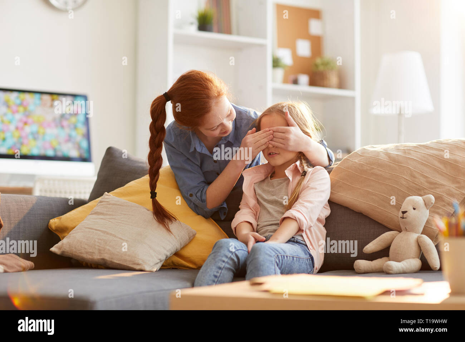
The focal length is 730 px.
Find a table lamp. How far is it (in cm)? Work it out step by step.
Position in the image: (401, 88)
Edge pixels: (399, 142), (403, 51)
Apparent size = sqrt((403 - 399)^2 + (142 - 51)^2) = 91 px
Real size: about 48.0 cm
Distance from the camera = focal length * real size / apparent size = 730 * 48.0 / 91 = 385.1 cm
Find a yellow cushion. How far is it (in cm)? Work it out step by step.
Position in the image: (170, 202)
Edge pixels: (49, 220), (227, 236)
Apparent size = sqrt((227 - 49)^2 + (236 - 220)^2) = 179 px
Real size: about 59.9 cm
Distance from the camera = focal length * real size / apparent size = 730 * 59.9 / 179 = 244.3 cm
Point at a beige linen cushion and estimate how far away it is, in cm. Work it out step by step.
Position in the image: (122, 237)
Edge pixels: (53, 247), (192, 238)
Apparent size = sqrt((192 - 53)^2 + (247 - 238)^2) = 139 px
Real size: about 44.5 cm
Distance from the camera = focal length * real size / apparent size = 730 * 44.5 / 139 = 233.7 cm
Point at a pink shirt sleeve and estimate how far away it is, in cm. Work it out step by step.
Position in the image: (311, 199)
Edge pixels: (298, 225), (326, 170)
Apparent size = sqrt((326 - 298)^2 + (225 - 170)^2) = 62 px
Real size: about 19.0 cm
Distance from the camera = focal length * real size / apparent size = 730 * 19.0 / 62 = 223.7 cm
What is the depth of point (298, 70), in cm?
456.0
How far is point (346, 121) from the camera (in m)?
4.419
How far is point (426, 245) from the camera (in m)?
2.152
